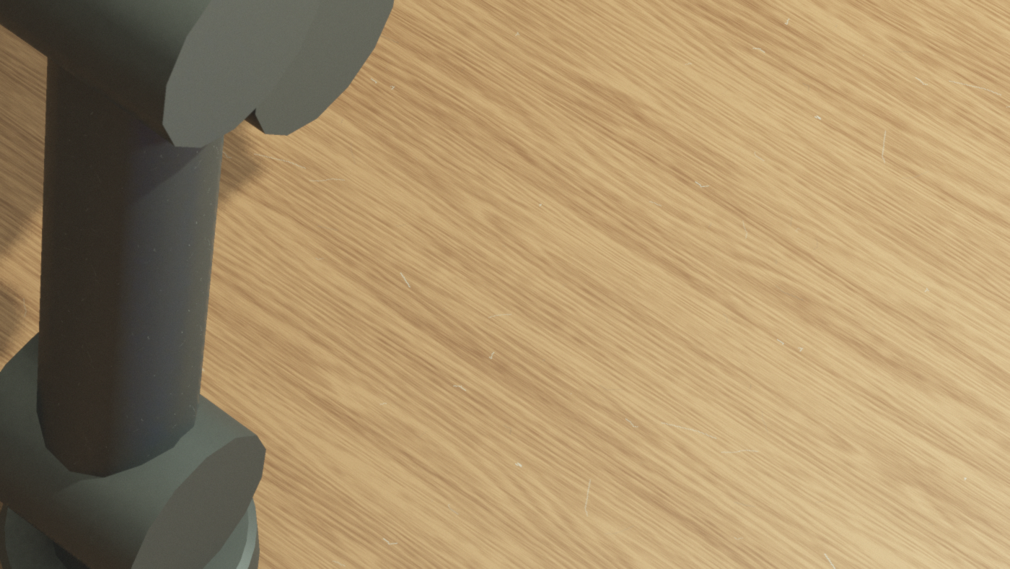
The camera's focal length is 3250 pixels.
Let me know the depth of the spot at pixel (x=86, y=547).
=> Somewhere near 150 cm.
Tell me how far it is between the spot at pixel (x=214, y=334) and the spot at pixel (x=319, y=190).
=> Just about 10 cm.
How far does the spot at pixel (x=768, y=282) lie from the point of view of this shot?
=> That's 172 cm.
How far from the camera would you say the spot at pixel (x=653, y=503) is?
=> Somewhere near 165 cm.
